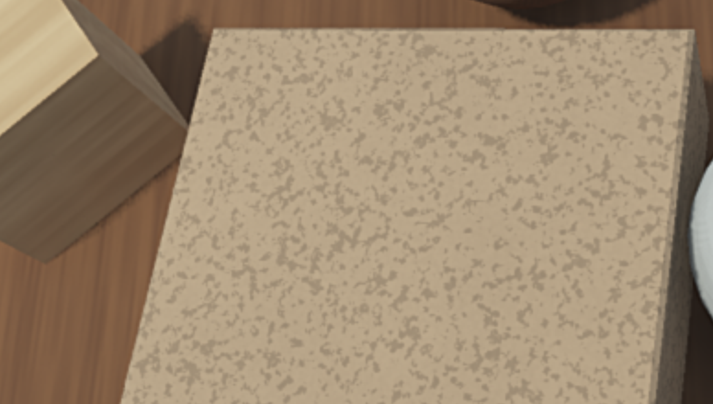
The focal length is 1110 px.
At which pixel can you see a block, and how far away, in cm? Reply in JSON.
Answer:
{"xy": [30, 120], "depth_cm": 19.0}

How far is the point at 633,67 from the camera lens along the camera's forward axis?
0.155 metres

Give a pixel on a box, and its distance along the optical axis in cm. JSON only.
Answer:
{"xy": [423, 322], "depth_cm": 15.3}

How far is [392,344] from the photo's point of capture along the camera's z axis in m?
0.153

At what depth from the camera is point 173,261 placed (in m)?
0.171

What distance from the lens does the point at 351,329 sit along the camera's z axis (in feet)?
0.512

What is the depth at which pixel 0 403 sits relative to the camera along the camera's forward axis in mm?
212
